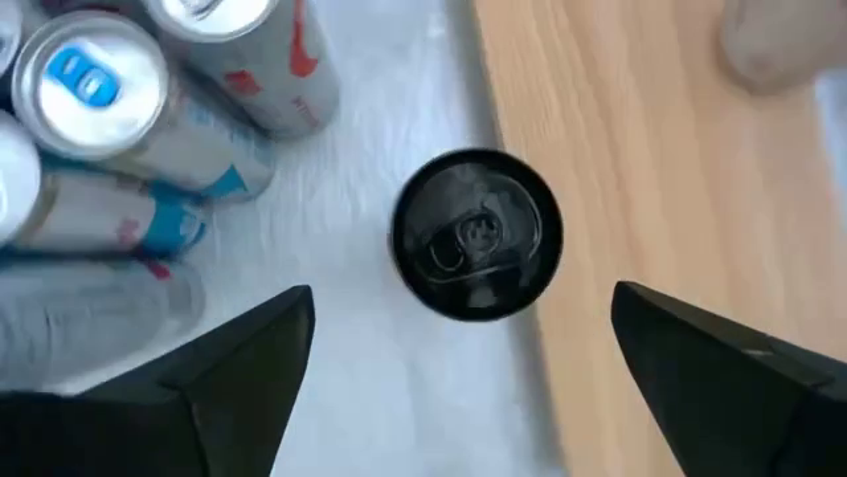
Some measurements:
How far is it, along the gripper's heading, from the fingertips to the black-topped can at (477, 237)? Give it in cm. 3.0 cm
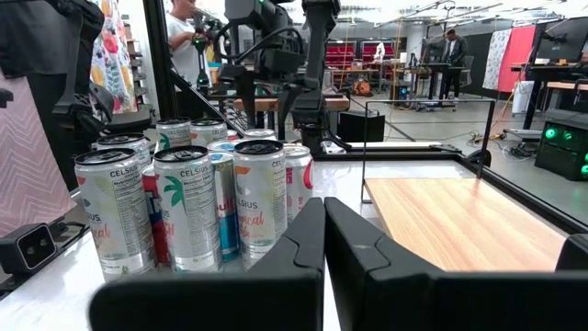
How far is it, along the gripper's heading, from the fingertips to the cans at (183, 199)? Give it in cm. 16.7 cm
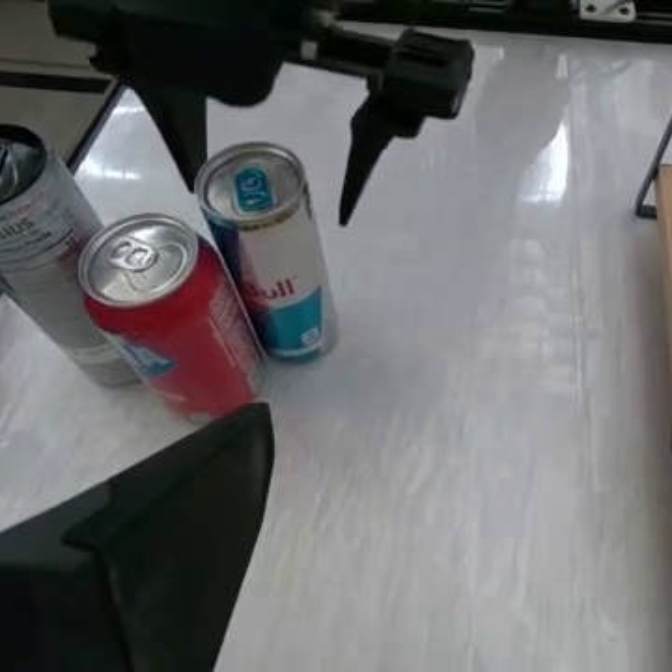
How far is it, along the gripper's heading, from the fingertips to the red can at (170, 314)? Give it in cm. 15.5 cm
